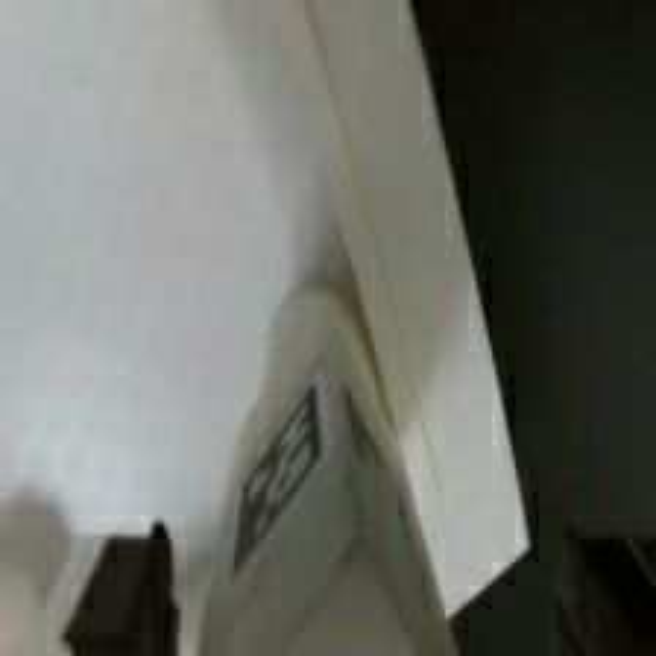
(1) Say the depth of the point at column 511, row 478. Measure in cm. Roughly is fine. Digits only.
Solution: 13
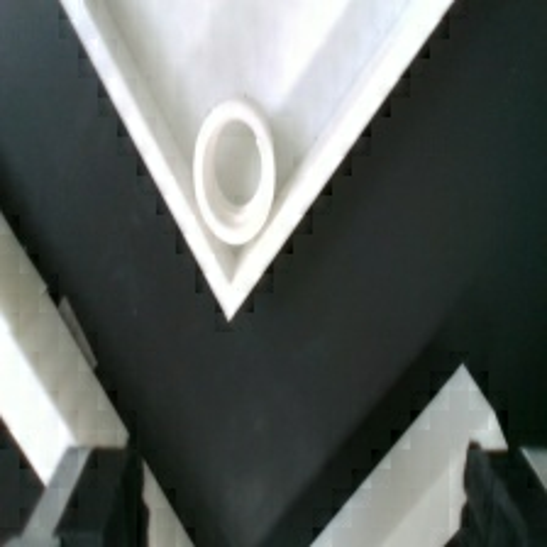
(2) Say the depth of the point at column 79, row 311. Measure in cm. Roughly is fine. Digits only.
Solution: 19
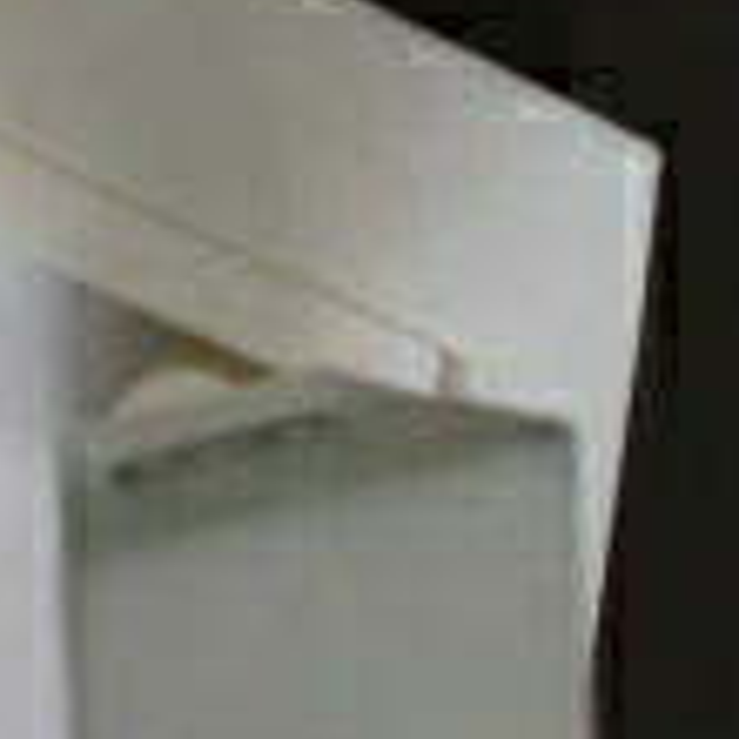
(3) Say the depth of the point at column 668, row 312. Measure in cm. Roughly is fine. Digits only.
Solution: 17
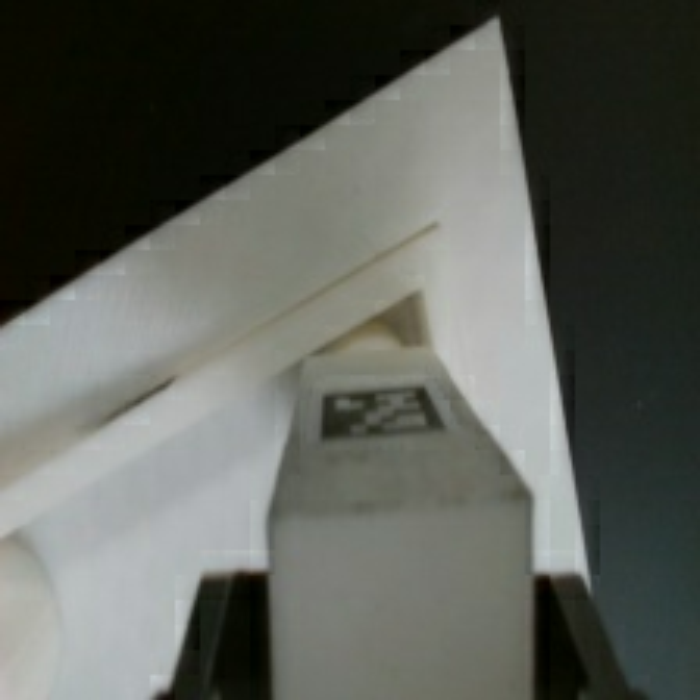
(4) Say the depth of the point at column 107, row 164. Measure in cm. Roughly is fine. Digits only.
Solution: 14
